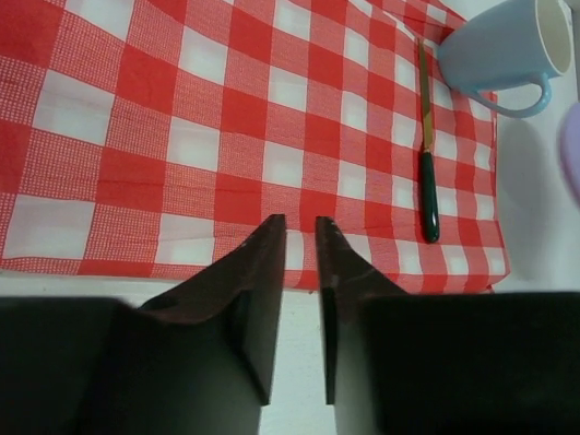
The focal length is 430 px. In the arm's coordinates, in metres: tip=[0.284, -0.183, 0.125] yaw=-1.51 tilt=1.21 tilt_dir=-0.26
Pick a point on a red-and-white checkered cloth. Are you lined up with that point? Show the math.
Red-and-white checkered cloth: at (197, 73)
Going straight down, the gripper lands at: (187, 240)
Gap right in the picture ≈ 0.001 m
Gap up in the picture ≈ 0.096 m
Picture right, in the arm's axes = (cos(yaw), sin(yaw)) = (cos(-1.51), sin(-1.51)) = (0.061, -0.998)
Picture up, in the arm's axes = (-sin(yaw), cos(yaw)) = (0.998, 0.061)
Move = gap right × picture right + gap up × picture up = 0.001 × (0.061, -0.998) + 0.096 × (0.998, 0.061) = (0.096, 0.005) m
New position = tip + move = (0.284, -0.183) + (0.096, 0.005) = (0.380, -0.178) m
Length of the move = √(0.096² + 0.005²) = 0.096 m
Lined up (within 0.02 m)? 0.096 ≥ 0.02, so no
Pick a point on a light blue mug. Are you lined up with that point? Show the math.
Light blue mug: at (515, 44)
Going straight down, the gripper lands at: (187, 240)
Gap right in the picture ≈ 0.255 m
Gap up in the picture ≈ 0.175 m
Picture right, in the arm's axes = (cos(yaw), sin(yaw)) = (cos(-1.51), sin(-1.51)) = (0.061, -0.998)
Picture up, in the arm's axes = (-sin(yaw), cos(yaw)) = (0.998, 0.061)
Move = gap right × picture right + gap up × picture up = 0.255 × (0.061, -0.998) + 0.175 × (0.998, 0.061) = (0.190, -0.244) m
New position = tip + move = (0.284, -0.183) + (0.190, -0.244) = (0.474, -0.427) m
Length of the move = √(0.190² + (-0.244)²) = 0.309 m
Lined up (within 0.02 m)? 0.309 ≥ 0.02, so no
